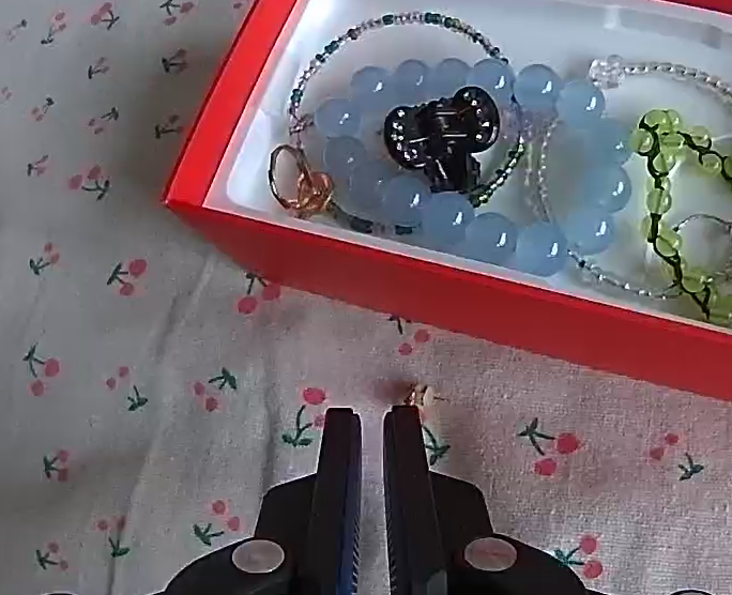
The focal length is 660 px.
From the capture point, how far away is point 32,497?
184 millimetres

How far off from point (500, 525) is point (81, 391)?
0.428 ft

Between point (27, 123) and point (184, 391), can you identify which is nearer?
point (184, 391)

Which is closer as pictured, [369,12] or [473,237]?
[473,237]

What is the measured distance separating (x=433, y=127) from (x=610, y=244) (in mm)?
47

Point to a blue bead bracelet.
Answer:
[444, 222]

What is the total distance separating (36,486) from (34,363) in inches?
1.61

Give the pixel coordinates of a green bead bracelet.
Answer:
[703,191]

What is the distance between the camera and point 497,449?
0.531 feet

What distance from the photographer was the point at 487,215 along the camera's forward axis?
14.3cm

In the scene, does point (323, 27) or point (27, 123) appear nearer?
point (323, 27)

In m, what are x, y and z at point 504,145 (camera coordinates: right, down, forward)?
(0.034, -0.037, 0.155)

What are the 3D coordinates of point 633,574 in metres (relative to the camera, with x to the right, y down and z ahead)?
(0.064, 0.067, 0.140)

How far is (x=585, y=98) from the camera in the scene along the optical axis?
0.143m

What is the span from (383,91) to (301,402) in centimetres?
8.6

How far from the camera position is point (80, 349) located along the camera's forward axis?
0.198m

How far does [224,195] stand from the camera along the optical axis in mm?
163

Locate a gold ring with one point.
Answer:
[301,185]

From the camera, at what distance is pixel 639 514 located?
14.6cm

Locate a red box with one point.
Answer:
(540,324)

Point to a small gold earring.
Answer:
(422, 394)

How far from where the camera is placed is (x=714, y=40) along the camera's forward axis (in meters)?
0.142
